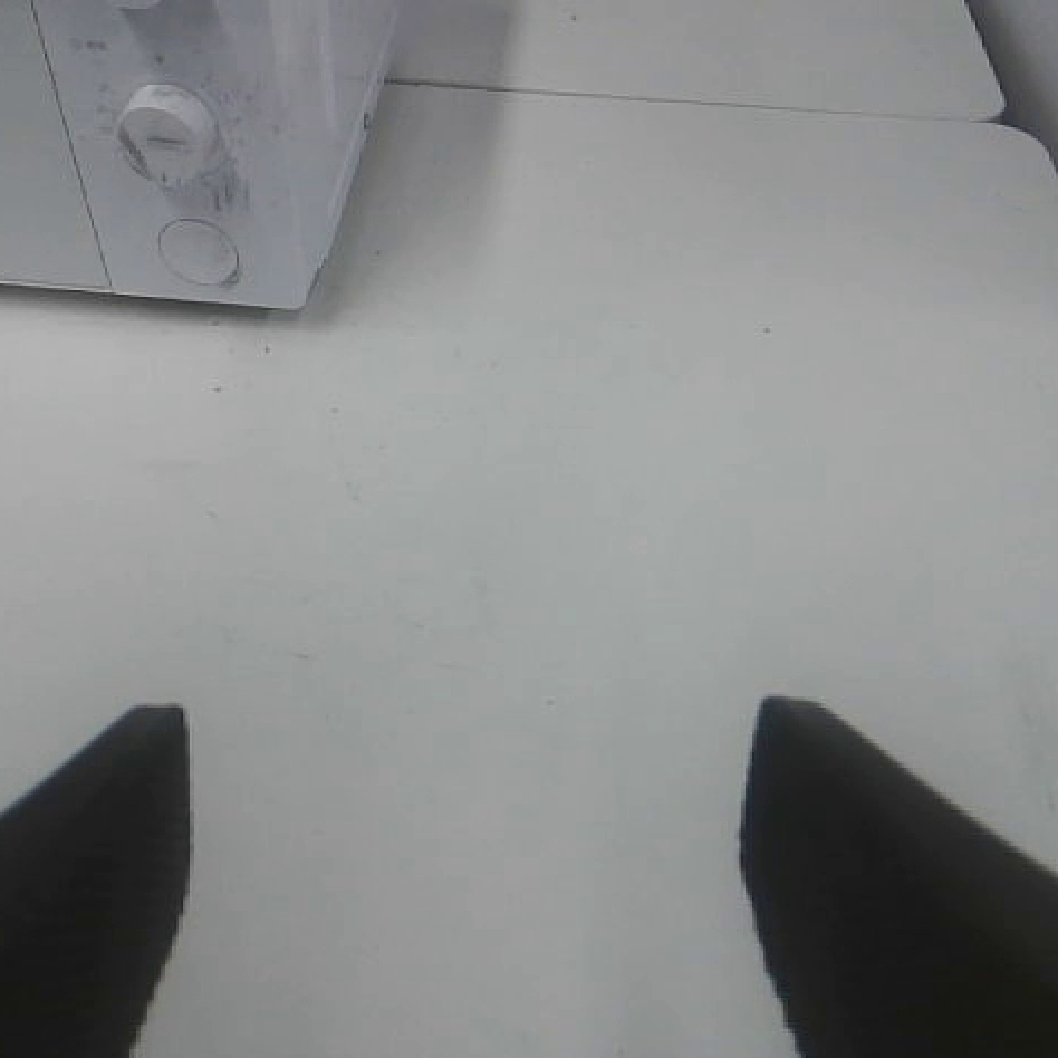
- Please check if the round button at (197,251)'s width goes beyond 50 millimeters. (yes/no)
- no
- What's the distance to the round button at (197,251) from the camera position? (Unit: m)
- 0.508 meters
